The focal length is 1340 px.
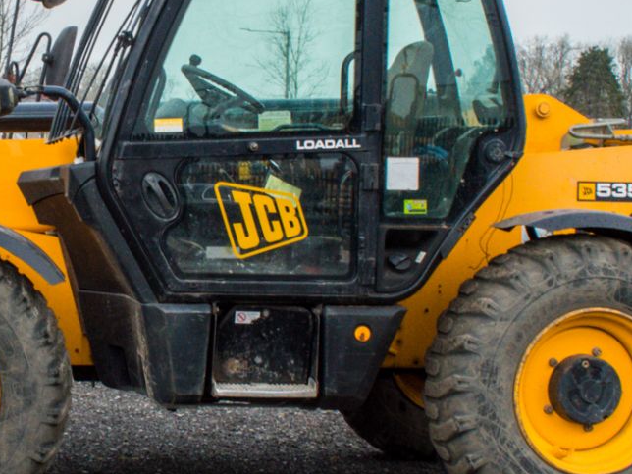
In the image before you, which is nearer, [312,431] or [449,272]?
[449,272]

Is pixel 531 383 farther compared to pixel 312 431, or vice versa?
pixel 312 431

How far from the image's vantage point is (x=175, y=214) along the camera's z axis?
16.4 feet

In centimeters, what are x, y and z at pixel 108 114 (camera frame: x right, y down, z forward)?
(-78, -46, 499)

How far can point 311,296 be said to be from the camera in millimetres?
5140

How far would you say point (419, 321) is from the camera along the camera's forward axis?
554 cm

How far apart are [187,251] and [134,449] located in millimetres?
1890

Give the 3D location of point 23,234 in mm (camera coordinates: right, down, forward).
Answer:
(-1162, -9, 5249)

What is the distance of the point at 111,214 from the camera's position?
16.3 ft

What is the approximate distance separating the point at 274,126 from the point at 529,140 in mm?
1281

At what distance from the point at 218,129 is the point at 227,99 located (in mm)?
118

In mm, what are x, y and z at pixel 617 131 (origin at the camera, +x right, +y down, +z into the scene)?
(1329, -476, 6317)

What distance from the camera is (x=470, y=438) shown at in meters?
5.10

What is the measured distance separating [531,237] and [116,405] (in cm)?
316

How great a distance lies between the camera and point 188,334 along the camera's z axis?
16.4 ft

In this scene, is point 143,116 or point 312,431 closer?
point 143,116

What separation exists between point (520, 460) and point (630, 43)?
63543 mm

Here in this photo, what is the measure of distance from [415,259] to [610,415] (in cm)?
93

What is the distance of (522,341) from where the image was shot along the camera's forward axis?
5.17 meters

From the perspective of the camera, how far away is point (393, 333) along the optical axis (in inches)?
206

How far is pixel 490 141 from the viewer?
17.4 ft
